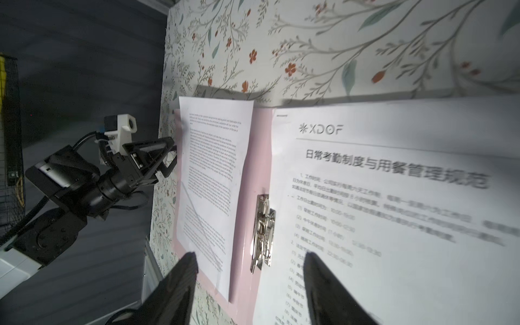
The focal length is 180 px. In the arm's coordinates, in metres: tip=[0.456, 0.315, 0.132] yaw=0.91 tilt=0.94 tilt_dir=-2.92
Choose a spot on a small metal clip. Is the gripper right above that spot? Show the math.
Small metal clip: pixel (266, 214)
Where the gripper would land: (334, 222)
Error right in the picture: about -0.086 m
Error up in the picture: about -0.007 m (as if seen from straight overhead; perspective puts the point's pixel above the landing spot)
Picture right, in the arm's axes = (cos(yaw), sin(yaw)) = (cos(0.91), sin(0.91)) = (0.614, 0.790)
Picture up, in the arm's axes = (-sin(yaw), cos(yaw)) = (-0.790, 0.614)
Move = error right * picture right + error up * picture up = -0.086 * (0.614, 0.790) + (-0.007) * (-0.790, 0.614) = (-0.047, -0.072) m
Target = tip + move = (0.456, 0.315) + (-0.047, -0.072) = (0.409, 0.243) m
Distance to move = sqrt((-0.047)^2 + (-0.072)^2) = 0.086 m
Lined up (within 0.02 m)? 0.086 >= 0.02, so no
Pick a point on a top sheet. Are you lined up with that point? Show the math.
Top sheet: pixel (215, 121)
Where the gripper would land: (334, 222)
Error right in the picture: about -0.194 m
Error up in the picture: about 0.126 m
Picture right, in the arm's axes = (cos(yaw), sin(yaw)) = (cos(0.91), sin(0.91)) = (0.614, 0.790)
Picture up, in the arm's axes = (-sin(yaw), cos(yaw)) = (-0.790, 0.614)
Move = error right * picture right + error up * picture up = -0.194 * (0.614, 0.790) + 0.126 * (-0.790, 0.614) = (-0.219, -0.076) m
Target = tip + move = (0.456, 0.315) + (-0.219, -0.076) = (0.237, 0.239) m
Distance to move = sqrt((-0.219)^2 + (-0.076)^2) = 0.232 m
Lined up (within 0.02 m)? 0.232 >= 0.02, so no
